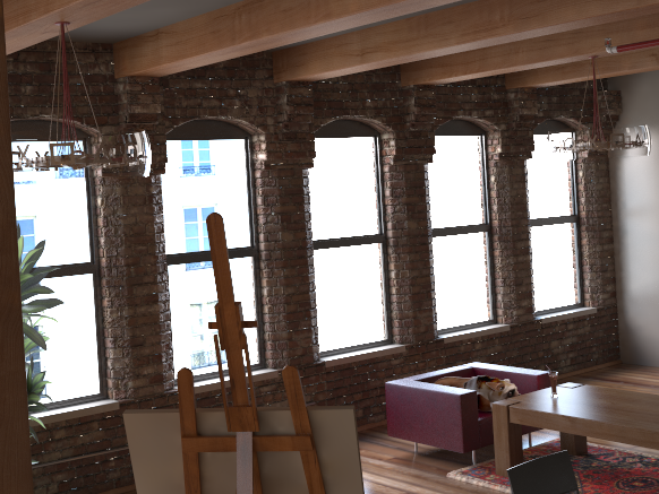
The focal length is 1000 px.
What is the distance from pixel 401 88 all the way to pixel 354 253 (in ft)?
5.31

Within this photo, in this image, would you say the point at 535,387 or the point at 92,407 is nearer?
the point at 92,407

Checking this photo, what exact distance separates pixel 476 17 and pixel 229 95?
242 cm

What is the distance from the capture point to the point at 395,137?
9.34 metres

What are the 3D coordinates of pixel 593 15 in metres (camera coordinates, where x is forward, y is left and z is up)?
(5.88, -1.57, 1.38)

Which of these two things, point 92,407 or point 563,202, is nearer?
point 92,407

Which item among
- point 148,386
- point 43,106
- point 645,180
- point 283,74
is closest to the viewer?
point 43,106

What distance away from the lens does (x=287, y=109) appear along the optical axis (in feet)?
27.5

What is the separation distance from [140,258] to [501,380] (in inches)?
118

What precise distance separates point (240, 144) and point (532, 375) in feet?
10.2

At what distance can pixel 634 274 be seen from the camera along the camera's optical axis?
11300mm

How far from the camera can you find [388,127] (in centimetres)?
929

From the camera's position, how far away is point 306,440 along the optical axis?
290 centimetres

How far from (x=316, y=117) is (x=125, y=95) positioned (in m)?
1.90

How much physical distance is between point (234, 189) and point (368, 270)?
1.64 metres

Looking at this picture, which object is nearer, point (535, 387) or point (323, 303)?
point (535, 387)

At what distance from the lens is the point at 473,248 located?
10.3 meters

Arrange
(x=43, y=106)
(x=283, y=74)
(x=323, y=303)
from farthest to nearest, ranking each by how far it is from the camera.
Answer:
(x=323, y=303) → (x=283, y=74) → (x=43, y=106)

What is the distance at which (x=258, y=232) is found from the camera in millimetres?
8619

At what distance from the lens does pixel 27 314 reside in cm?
647

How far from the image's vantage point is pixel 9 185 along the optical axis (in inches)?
88.9

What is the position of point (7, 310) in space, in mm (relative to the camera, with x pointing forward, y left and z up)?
(2260, 716, -140)

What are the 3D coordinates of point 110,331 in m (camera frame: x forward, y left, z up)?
(7.70, 1.66, -0.64)
